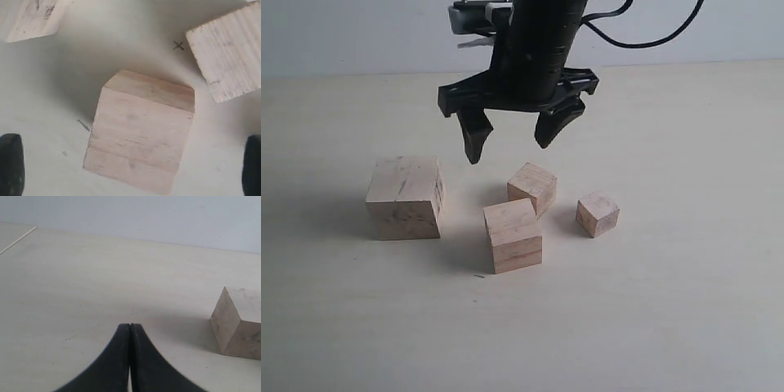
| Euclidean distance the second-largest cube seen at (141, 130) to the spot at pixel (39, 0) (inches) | 4.1 |
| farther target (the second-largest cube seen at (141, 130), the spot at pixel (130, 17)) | spot at pixel (130, 17) |
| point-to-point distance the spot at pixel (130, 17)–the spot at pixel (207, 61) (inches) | 3.2 |
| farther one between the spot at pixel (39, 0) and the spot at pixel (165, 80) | spot at pixel (165, 80) |
